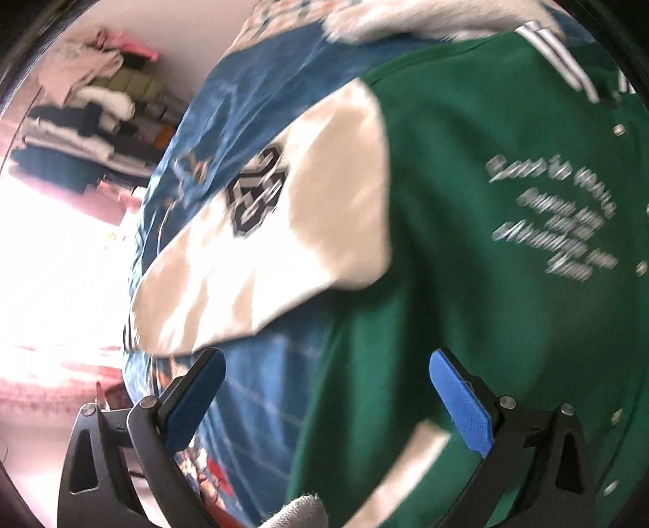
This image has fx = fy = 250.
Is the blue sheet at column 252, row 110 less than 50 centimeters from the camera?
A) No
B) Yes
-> B
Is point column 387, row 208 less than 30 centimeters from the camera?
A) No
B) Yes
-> B
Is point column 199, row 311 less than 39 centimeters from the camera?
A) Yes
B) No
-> A
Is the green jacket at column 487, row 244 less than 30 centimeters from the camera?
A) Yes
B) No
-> A
